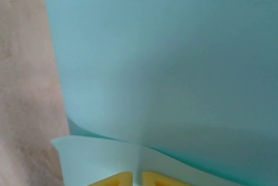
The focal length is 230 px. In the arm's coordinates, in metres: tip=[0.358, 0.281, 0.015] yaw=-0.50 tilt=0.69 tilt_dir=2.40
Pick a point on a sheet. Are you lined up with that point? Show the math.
Sheet: at (183, 52)
Going straight down, the gripper lands at: (145, 176)
Gap right in the image ≈ 0.016 m
Gap up in the image ≈ 0.053 m
Image right, in the arm's axes = (cos(yaw), sin(yaw)) = (cos(-0.50), sin(-0.50)) = (0.878, -0.479)
Image up, in the arm's axes = (-sin(yaw), cos(yaw)) = (0.479, 0.878)
Move = gap right × image right + gap up × image up = 0.016 × (0.878, -0.479) + 0.053 × (0.479, 0.878) = (0.039, 0.039) m
New position = tip + move = (0.358, 0.281) + (0.039, 0.039) = (0.397, 0.320) m
Length of the move = √(0.039² + 0.039²) = 0.055 m
Lined up (within 0.02 m)? 0.055 ≥ 0.02, so no
